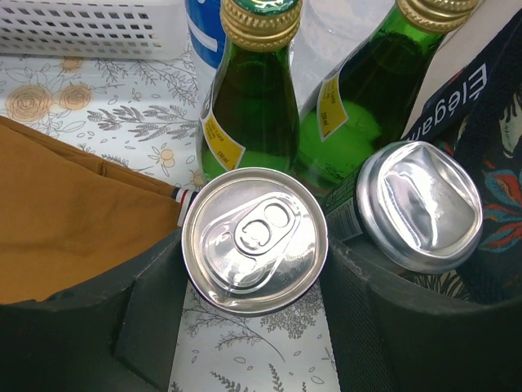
With x growing to the right, is centre_x minus the white basket at (143, 28)'s x less than zero? Answer: No
The white basket at (143, 28) sits toward which compass direction, west or east, if this photo was taken with the camera level and looking south? Answer: East
